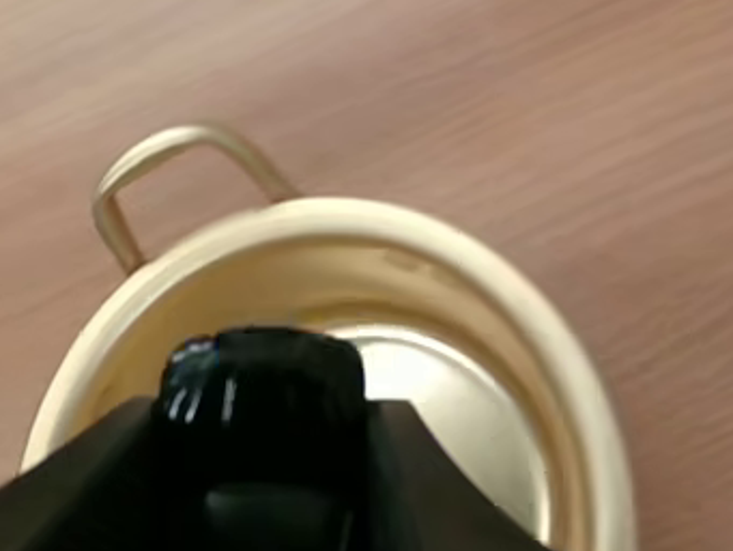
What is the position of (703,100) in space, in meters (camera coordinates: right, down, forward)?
(0.119, -0.062, 0.289)

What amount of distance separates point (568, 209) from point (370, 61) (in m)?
0.10

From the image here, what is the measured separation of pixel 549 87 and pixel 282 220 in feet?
0.40

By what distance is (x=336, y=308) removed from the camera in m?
0.28

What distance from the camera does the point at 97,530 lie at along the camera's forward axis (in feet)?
0.30

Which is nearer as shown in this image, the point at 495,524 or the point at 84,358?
the point at 495,524

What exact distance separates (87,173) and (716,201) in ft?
0.81

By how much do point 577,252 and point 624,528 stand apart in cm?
11.1

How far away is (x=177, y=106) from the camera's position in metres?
0.35

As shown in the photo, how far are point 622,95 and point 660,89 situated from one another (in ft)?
0.04

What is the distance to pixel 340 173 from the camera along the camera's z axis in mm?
320

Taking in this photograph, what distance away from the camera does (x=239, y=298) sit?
0.26 meters

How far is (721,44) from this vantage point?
0.29m

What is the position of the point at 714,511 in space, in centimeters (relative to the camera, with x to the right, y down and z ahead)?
(10.4, 7.0, 25.6)

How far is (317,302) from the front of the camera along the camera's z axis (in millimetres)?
274

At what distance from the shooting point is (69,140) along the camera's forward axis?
0.36 meters

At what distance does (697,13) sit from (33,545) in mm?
295

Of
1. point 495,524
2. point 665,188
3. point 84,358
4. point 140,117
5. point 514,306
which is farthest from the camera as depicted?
point 140,117

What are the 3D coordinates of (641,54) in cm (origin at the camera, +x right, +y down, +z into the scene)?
(10.1, -8.1, 30.0)

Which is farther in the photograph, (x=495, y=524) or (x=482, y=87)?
(x=482, y=87)

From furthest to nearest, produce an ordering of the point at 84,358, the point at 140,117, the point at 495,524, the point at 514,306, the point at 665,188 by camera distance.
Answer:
the point at 140,117 → the point at 665,188 → the point at 84,358 → the point at 514,306 → the point at 495,524

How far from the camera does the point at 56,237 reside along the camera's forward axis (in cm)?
34.6

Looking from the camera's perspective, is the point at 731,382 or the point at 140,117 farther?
the point at 140,117
